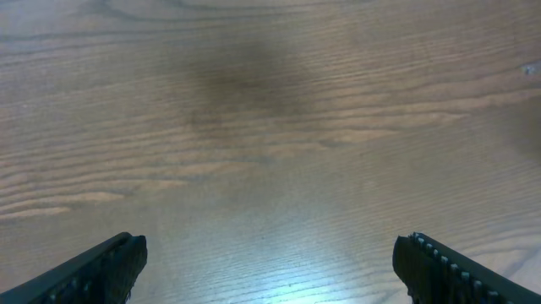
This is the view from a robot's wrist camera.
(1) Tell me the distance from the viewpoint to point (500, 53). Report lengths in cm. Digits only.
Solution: 38.1
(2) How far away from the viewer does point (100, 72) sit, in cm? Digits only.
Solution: 34.2
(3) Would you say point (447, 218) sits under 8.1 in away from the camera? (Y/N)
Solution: N
